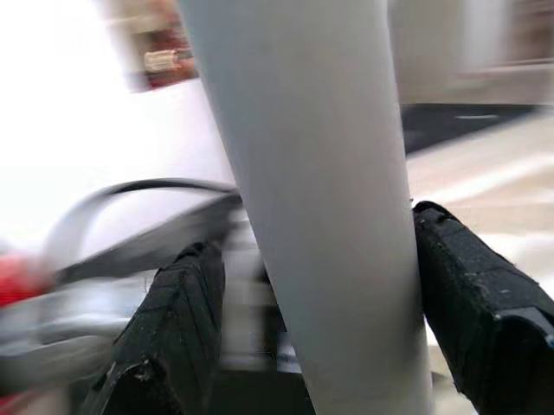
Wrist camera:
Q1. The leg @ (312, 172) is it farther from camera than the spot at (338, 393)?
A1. No.

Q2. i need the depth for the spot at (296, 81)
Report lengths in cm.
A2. 5.8 centimetres.

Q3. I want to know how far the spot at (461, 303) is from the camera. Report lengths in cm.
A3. 6.5 centimetres.

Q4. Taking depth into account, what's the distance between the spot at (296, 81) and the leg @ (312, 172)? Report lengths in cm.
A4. 1.6 centimetres.

